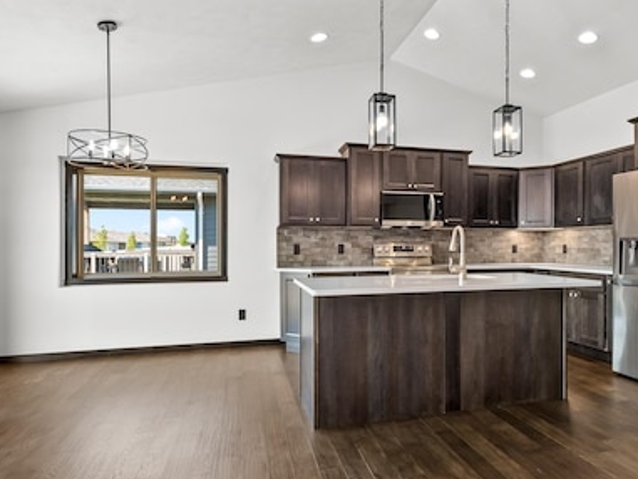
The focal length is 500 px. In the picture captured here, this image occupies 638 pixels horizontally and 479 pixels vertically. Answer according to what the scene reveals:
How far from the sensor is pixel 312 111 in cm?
583

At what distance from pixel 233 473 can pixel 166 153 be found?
151 inches

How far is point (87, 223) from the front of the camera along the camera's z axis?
560 centimetres

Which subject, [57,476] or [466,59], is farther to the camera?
[466,59]

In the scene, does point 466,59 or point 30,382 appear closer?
point 30,382

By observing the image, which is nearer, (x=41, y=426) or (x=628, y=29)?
(x=41, y=426)

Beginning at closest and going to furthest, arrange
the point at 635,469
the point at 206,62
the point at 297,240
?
the point at 635,469
the point at 206,62
the point at 297,240

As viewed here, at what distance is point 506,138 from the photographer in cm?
316

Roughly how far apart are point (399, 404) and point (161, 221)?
3.58 m

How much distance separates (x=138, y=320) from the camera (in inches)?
216

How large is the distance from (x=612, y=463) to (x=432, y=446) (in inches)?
37.1

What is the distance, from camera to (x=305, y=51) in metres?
5.10

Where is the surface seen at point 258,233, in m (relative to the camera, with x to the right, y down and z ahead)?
(-0.66, -0.06, 5.71)

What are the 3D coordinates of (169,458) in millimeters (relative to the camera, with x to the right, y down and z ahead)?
(-793, 1184, 2760)

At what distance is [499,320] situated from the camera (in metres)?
3.47

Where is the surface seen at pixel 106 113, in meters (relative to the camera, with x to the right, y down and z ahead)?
(-2.16, -1.30, 5.38)

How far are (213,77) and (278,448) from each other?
394cm

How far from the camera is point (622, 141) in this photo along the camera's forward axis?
4.97 metres

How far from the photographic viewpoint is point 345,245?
5.96 metres

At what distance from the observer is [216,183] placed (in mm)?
5754

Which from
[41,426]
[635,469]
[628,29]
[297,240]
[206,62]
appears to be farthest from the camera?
[297,240]

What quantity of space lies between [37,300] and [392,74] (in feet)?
15.2

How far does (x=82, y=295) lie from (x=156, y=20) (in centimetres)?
299
